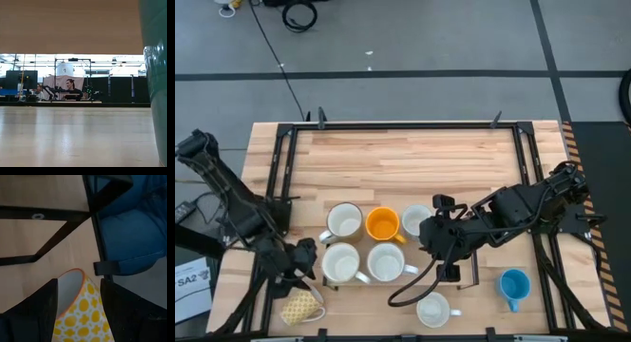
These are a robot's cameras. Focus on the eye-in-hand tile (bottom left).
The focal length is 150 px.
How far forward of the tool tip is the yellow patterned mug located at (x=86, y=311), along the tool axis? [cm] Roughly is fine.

3 cm in the pointing direction.

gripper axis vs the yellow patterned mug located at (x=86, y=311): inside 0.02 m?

nope

